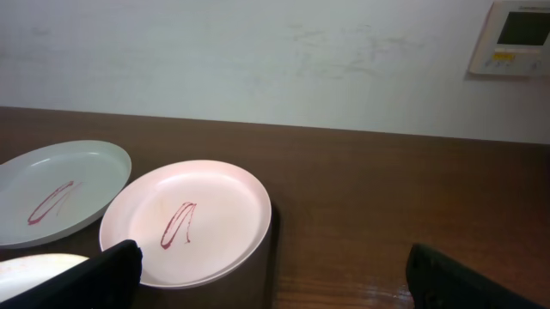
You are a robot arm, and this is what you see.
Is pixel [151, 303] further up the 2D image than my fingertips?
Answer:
no
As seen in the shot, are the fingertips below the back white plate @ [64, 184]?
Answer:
yes
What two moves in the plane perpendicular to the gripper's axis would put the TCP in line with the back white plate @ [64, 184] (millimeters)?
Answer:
left 285 / down 124
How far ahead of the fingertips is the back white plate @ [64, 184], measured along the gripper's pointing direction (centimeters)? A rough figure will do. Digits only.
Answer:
25
